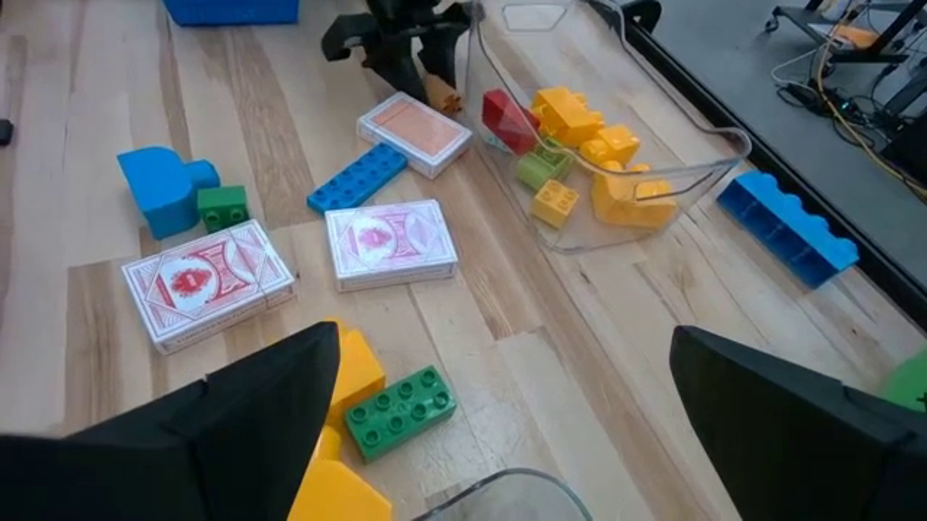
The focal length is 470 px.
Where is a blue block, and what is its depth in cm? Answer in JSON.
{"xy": [816, 253], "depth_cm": 43.7}
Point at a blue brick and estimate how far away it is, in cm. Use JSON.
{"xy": [355, 183], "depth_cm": 40.4}
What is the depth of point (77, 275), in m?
0.32
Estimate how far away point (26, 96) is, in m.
0.41
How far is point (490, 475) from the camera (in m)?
0.29
